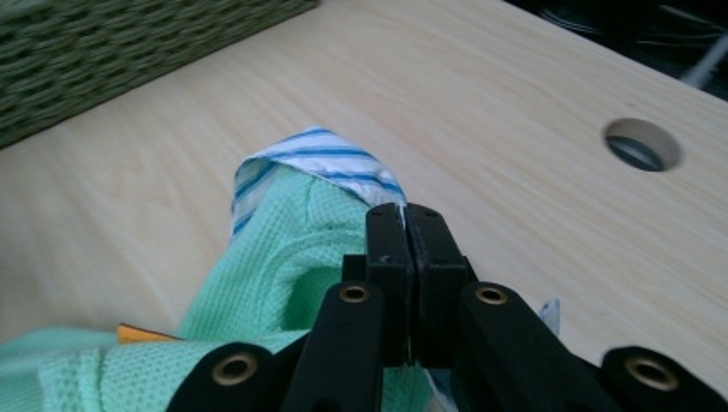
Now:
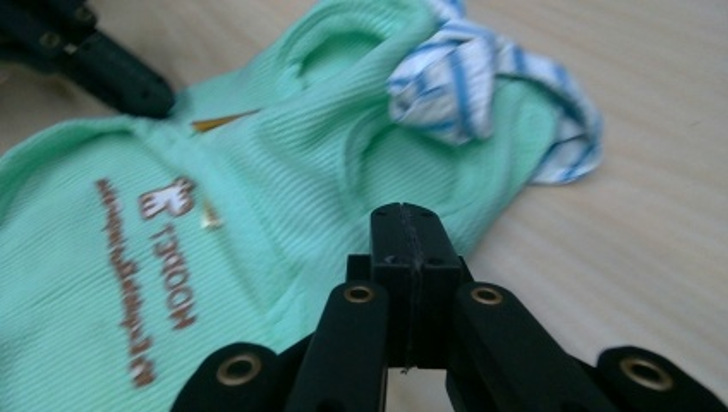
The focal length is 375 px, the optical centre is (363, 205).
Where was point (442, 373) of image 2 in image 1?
out of view
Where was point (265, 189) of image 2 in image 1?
hidden
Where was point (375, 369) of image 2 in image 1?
on the gripper
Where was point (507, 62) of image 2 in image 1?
hidden
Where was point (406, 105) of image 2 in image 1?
hidden
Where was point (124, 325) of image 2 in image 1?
out of view
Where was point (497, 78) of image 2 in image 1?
hidden
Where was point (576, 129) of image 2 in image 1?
hidden
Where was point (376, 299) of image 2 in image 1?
on the gripper
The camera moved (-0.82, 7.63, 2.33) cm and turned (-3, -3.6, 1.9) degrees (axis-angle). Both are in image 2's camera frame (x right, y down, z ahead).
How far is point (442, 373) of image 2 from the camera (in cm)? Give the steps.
Same point in image 1: out of view, so can't triangulate
Depth ≈ 11.3 cm
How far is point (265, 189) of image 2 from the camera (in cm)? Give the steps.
Same point in image 1: hidden, so can't triangulate
Depth ≈ 13.6 cm
